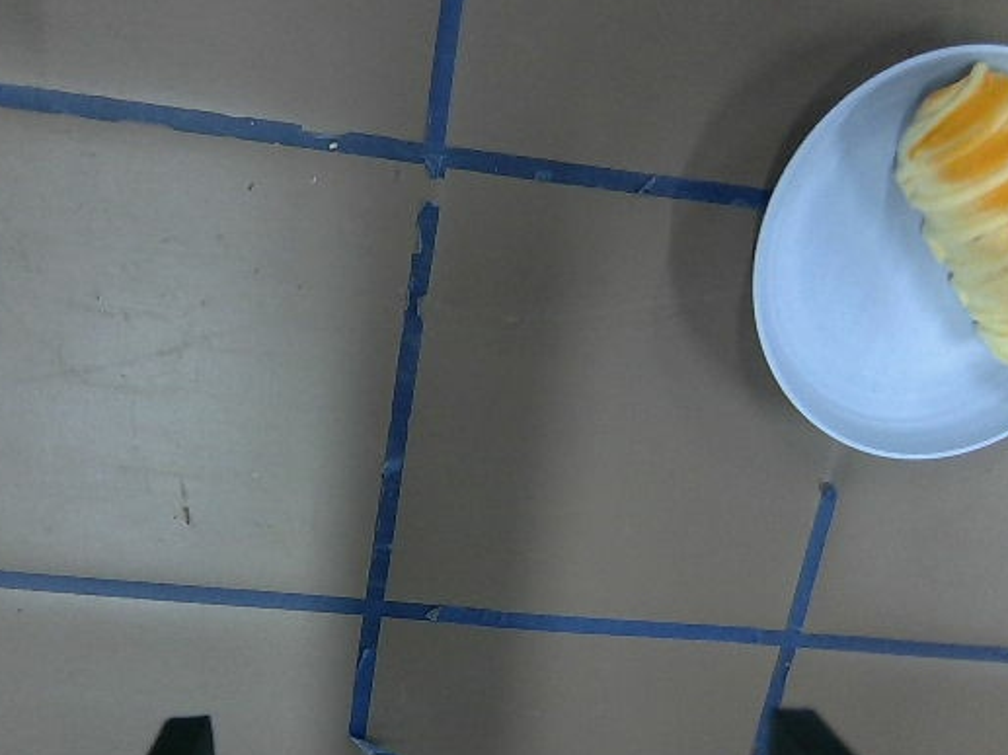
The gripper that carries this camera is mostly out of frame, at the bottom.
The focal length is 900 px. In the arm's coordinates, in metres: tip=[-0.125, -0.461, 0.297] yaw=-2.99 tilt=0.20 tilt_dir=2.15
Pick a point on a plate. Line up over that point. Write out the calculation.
Plate: pixel (858, 346)
Going straight down, the gripper lands at: (387, 354)
Offset right in the image ≈ 0.244 m
Offset up in the image ≈ -0.002 m
Image right, in the arm's axes = (cos(yaw), sin(yaw)) = (cos(-2.99), sin(-2.99)) = (-0.989, -0.151)
Image up, in the arm's axes = (-sin(yaw), cos(yaw)) = (0.151, -0.989)
Move = offset right × image right + offset up × image up = 0.244 × (-0.989, -0.151) + (-0.002) × (0.151, -0.989) = (-0.242, -0.035) m
New position = tip + move = (-0.125, -0.461) + (-0.242, -0.035) = (-0.367, -0.496) m
Distance to move = √((-0.242)² + (-0.035)²) = 0.245 m
Lined up before moving (within 0.02 m)? 0.245 ≥ 0.02, so no
